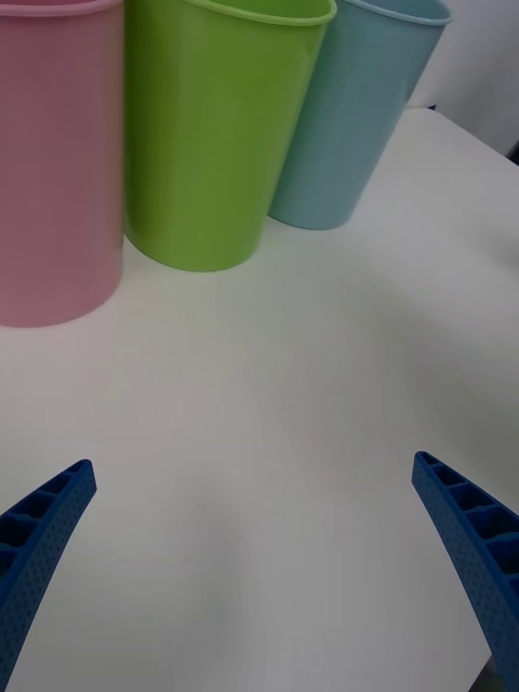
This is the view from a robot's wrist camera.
Looking at the surface at (471, 40) and the surface at (29, 430), the one further back is the surface at (471, 40).
The surface at (268, 185) has a depth from the camera of 38 centimetres.
The distance from the camera to the surface at (383, 441) is 34 centimetres.
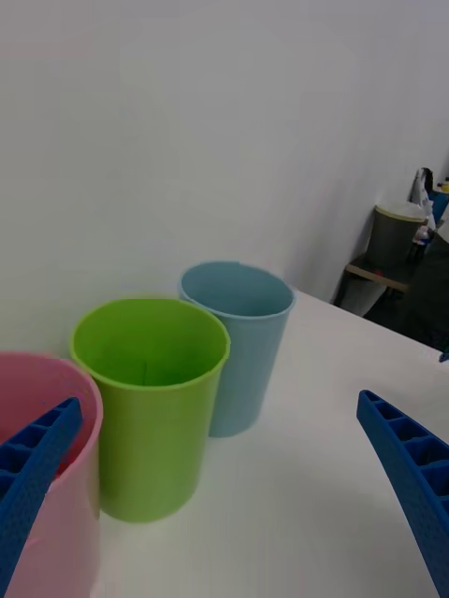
Looking at the surface at (313, 23) and the surface at (121, 393), the one further back is the surface at (313, 23).
The surface at (380, 542) has a depth from the camera of 44 centimetres.
The distance from the camera to the surface at (277, 318) is 46 centimetres.
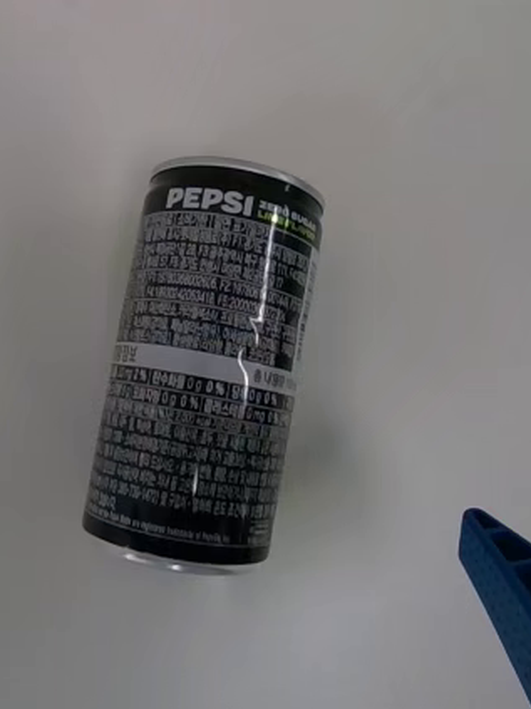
Looking at the surface at (429, 413) and the surface at (170, 505), the one further back is the surface at (429, 413).
The surface at (339, 76) has a depth from the camera of 23 centimetres.
The distance from the camera to the surface at (285, 627) is 20 centimetres.
